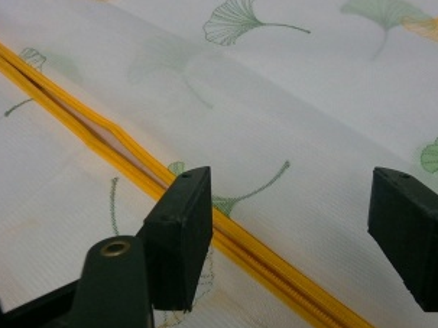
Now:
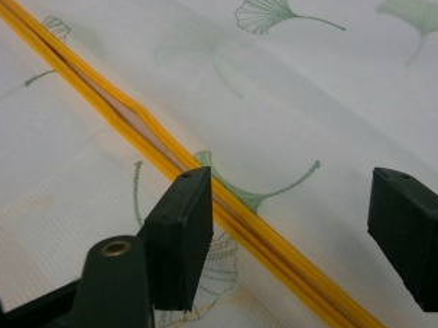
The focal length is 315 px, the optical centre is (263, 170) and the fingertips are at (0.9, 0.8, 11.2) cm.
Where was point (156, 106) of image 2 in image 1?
[130, 123]
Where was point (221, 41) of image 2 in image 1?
[190, 55]
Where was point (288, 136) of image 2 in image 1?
[258, 140]
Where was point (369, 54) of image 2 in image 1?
[334, 53]
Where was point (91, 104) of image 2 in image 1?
[68, 127]
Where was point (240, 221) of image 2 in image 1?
[214, 226]
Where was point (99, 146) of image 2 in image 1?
[76, 167]
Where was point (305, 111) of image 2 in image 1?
[274, 115]
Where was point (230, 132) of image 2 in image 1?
[202, 141]
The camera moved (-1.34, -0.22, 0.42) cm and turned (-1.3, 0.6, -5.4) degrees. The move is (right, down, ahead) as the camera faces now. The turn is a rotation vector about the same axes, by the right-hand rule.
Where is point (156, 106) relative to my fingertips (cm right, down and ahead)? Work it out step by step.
In image 1: (130, 123)
Lens distortion: small
Without the rotation = (130, 123) rotated by (1.3, -0.6, 5.4) degrees = (131, 103)
Shift in x = 131 - 156 = -25 px
Pixels from centre = 131 - 263 = -132 px
Depth = (focal length * move right - pixels from centre * move ahead) / shift = (315 * (-1.34) - (-132) * 0.42) / (-25) = (-422.1 - (-55.44)) / (-25) = -366.66 / (-25) = 14.7 cm
Right of the camera = (x - centre x) * depth / focal length = (156 - 263) * 14.7 / 315 = -5.0 cm
Down from the camera = (y - centre y) * depth / focal length = (106 - 170) * 14.7 / 315 = -3.0 cm
Offset = (right, down, depth) - fingertips = (-5.0, -3.0, 14.7) - (0.9, 0.8, 11.2) = (-5.9, -3.8, 3.5) cm
Would the fingertips close on that exact spot? no
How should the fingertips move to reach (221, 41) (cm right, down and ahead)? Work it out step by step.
In image 1: (190, 55)
Lens distortion: small
Without the rotation = (190, 55) rotated by (1.3, -0.6, 5.4) degrees = (197, 40)
Shift in x = 197 - 221 = -24 px
Pixels from centre = 197 - 263 = -66 px
Depth = (focal length * move right - pixels from centre * move ahead) / shift = (315 * (-1.34) - (-66) * 0.42) / (-24) = (-422.1 - (-27.72)) / (-24) = -394.38 / (-24) = 16.4 cm
Right of the camera = (x - centre x) * depth / focal length = (221 - 263) * 16.4 / 315 = -2.2 cm
Down from the camera = (y - centre y) * depth / focal length = (41 - 170) * 16.4 / 315 = -6.7 cm
Offset = (right, down, depth) - fingertips = (-2.2, -6.7, 16.4) - (0.9, 0.8, 11.2) = (-3.1, -7.5, 5.2) cm
Would the fingertips close on that exact spot? no
